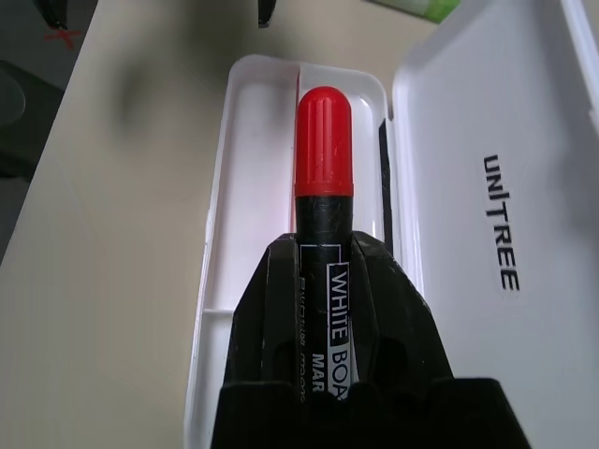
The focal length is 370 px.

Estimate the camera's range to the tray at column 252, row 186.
18.4 centimetres
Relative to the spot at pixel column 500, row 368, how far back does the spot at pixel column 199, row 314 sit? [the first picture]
3.3 centimetres
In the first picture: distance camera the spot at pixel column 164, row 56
20.4 centimetres
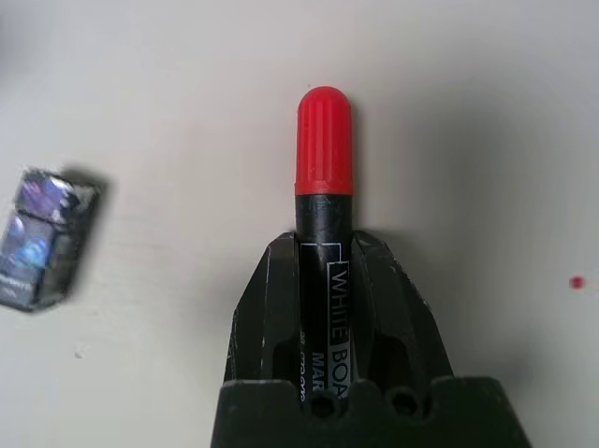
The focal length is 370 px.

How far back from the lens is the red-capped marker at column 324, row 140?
11.3 centimetres
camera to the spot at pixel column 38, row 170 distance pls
12.8 centimetres
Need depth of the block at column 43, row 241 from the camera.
11.2 centimetres
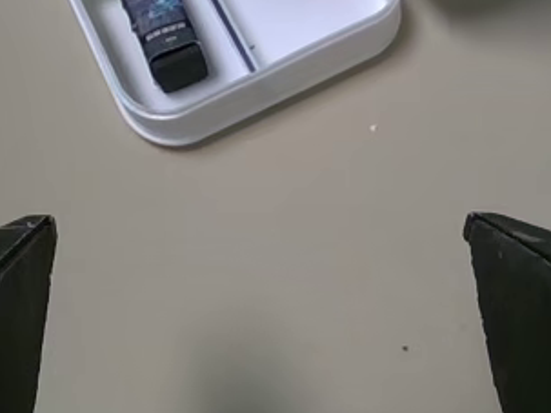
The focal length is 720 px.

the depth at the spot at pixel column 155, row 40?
19.6 centimetres
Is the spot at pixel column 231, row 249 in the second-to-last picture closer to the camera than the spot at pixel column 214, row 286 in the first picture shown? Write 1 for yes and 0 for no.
1
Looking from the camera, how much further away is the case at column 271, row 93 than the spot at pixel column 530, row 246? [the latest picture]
9.3 centimetres
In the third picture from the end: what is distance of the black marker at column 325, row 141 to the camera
11.3 centimetres
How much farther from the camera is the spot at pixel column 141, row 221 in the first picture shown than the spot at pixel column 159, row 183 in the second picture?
4.7 centimetres
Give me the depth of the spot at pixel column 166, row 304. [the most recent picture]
18.5 centimetres
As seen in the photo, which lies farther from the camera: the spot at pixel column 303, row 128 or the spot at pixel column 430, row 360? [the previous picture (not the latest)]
The spot at pixel column 303, row 128
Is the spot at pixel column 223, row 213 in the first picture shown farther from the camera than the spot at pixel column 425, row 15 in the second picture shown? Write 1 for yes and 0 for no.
1
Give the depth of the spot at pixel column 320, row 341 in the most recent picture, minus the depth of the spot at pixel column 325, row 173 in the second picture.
6.7 centimetres
